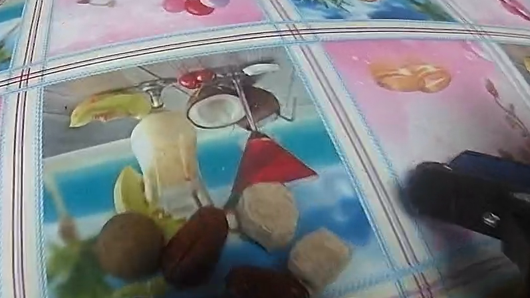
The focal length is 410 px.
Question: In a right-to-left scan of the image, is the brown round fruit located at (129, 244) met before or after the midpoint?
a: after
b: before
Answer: a: after

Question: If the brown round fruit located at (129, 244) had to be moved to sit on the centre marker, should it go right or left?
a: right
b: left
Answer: a: right

